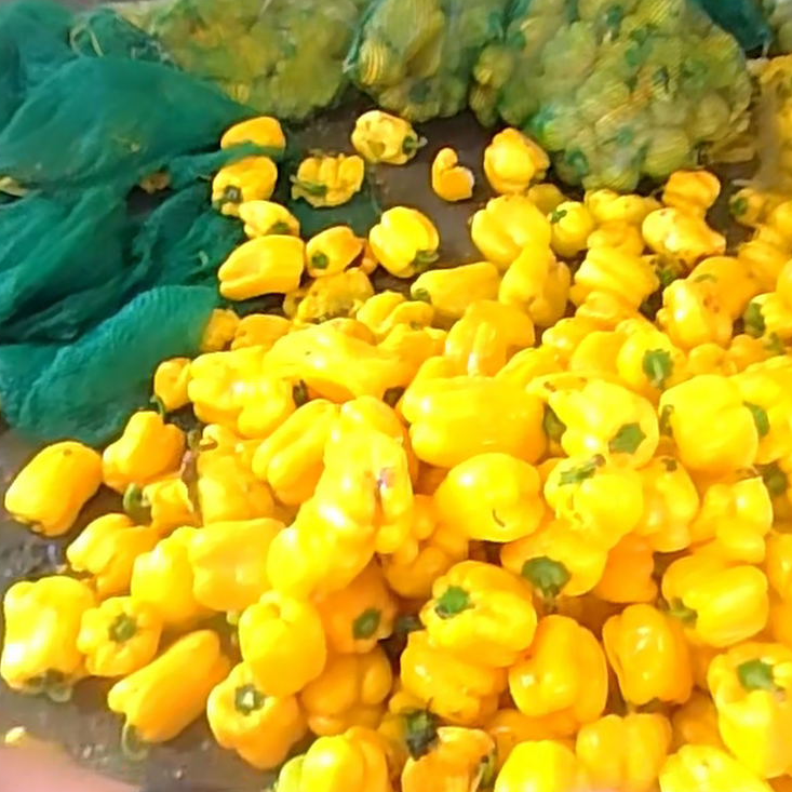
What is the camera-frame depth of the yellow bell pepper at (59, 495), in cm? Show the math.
Opposite edges: (83, 444), (25, 526)
Actual size across the line of sight ≈ 10.4 cm
Size in the image = √((83 − 25)² + (526 − 444)²) = 100 px
Focal length ≈ 860 px
Depth = focal length × actual size / size in the image = 860 × 10.4 / 100 = 89.4 cm
